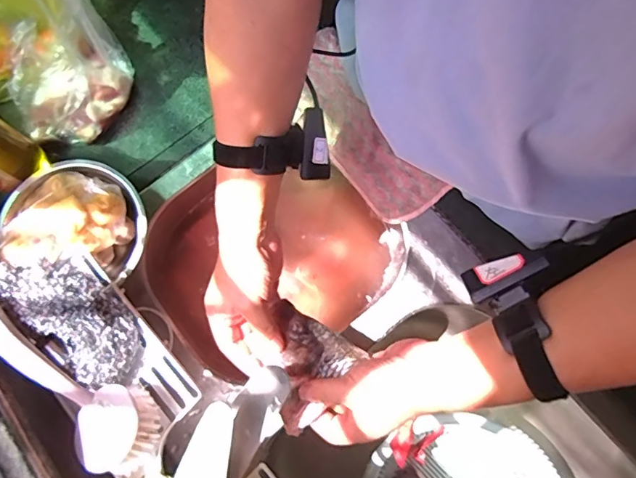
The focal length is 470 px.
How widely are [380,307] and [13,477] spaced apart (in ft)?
1.26

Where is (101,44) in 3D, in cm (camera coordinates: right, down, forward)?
(-26.3, -23.5, 53.0)

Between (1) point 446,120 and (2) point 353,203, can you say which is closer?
(1) point 446,120

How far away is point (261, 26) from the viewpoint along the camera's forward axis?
348mm

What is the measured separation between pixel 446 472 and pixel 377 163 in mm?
463

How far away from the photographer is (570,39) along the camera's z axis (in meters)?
0.25

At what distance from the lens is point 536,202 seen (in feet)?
1.24

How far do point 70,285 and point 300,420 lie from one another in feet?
0.84

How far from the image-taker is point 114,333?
44.5cm

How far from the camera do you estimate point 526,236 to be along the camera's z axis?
55.9cm

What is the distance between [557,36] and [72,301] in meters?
0.44

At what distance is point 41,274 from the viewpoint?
44.0 centimetres

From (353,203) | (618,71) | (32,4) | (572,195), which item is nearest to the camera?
(618,71)

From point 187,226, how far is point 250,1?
1.256 feet

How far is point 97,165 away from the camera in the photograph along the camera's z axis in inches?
21.18

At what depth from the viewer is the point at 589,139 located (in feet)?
1.02

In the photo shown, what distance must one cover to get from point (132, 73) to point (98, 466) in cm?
45.0

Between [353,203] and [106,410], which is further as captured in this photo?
[353,203]

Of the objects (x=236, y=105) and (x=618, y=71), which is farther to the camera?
(x=236, y=105)

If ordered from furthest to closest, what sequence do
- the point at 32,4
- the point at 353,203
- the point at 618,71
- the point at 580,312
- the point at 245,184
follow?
the point at 353,203 > the point at 32,4 > the point at 245,184 > the point at 580,312 > the point at 618,71

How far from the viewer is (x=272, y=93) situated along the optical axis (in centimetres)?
37.8

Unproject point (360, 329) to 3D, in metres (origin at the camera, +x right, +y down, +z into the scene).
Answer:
(0.047, 0.102, 0.559)

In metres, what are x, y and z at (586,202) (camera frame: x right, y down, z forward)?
(0.210, -0.031, 0.384)
